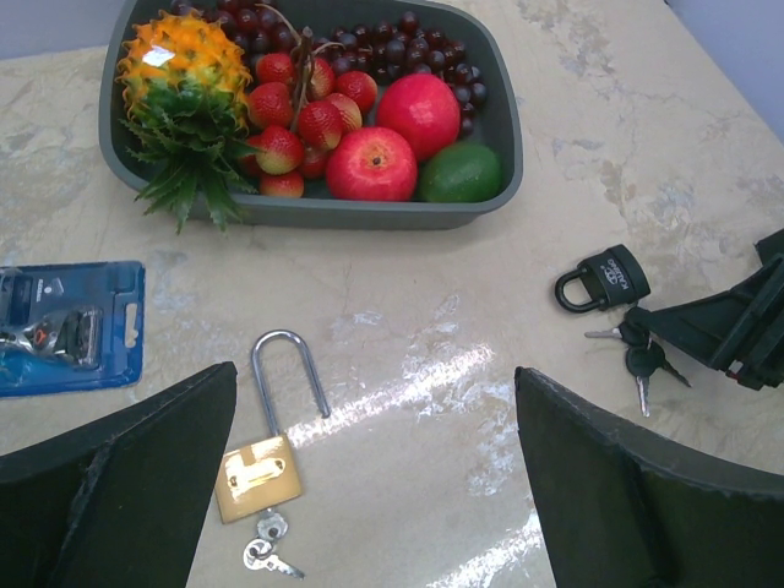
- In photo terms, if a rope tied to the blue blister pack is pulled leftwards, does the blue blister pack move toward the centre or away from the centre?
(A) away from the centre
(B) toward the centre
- A
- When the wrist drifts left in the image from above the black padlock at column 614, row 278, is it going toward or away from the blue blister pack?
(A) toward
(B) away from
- A
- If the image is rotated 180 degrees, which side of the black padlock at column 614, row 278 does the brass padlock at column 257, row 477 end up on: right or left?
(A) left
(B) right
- B
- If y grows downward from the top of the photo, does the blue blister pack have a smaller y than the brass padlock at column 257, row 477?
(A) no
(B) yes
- B
